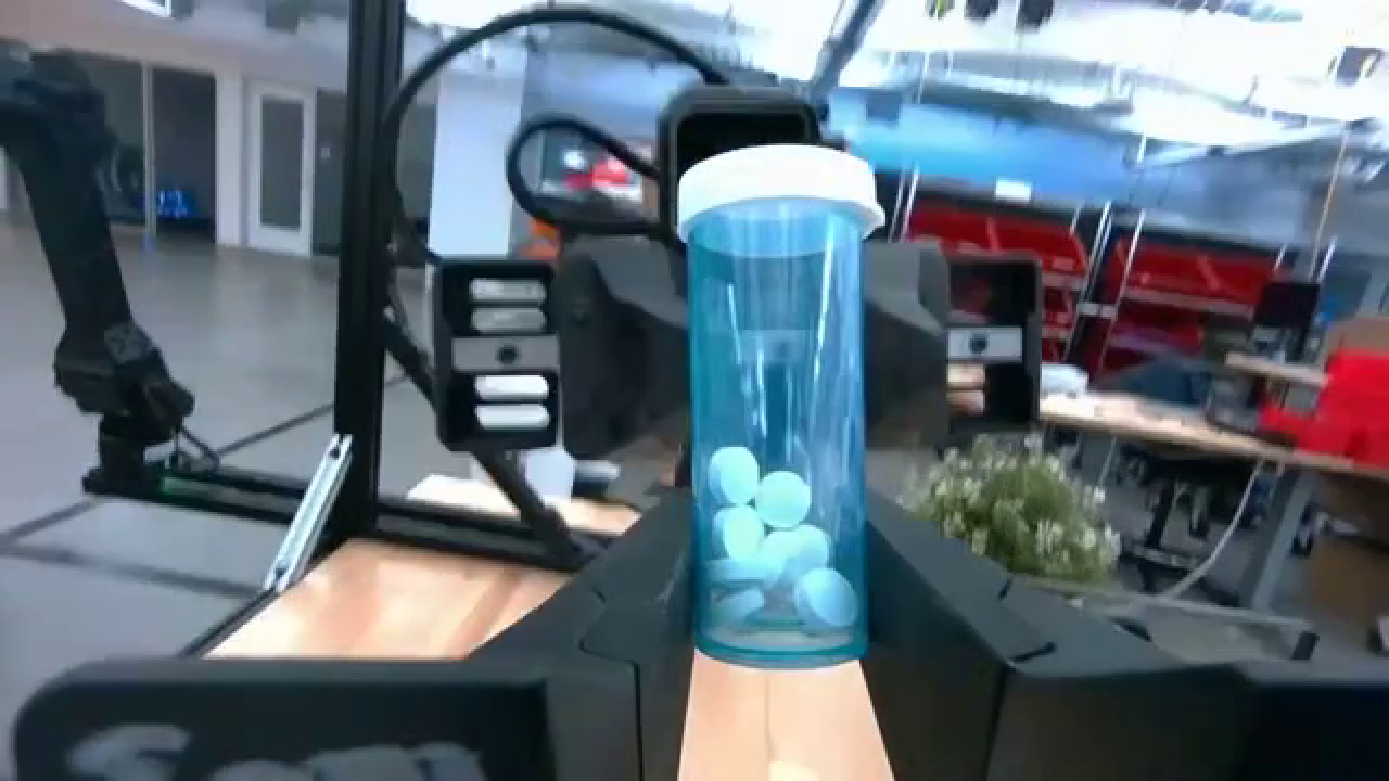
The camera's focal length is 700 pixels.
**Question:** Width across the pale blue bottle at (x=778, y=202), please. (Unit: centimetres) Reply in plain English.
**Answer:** Probably around 2.1 cm.

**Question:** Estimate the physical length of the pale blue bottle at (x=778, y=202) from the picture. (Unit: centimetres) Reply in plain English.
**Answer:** 6.2 cm, roughly.

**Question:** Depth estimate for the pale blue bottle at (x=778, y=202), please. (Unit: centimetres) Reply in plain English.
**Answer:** The camera is 8.1 cm from the pale blue bottle at (x=778, y=202).

